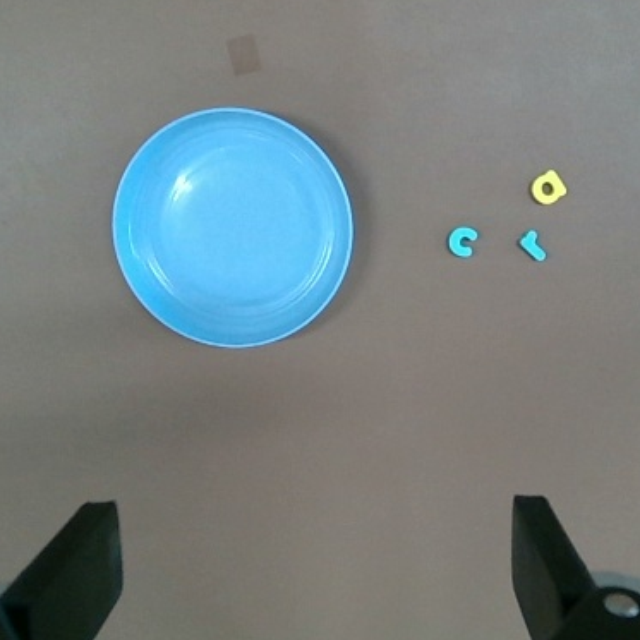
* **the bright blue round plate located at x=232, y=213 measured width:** 8 inches
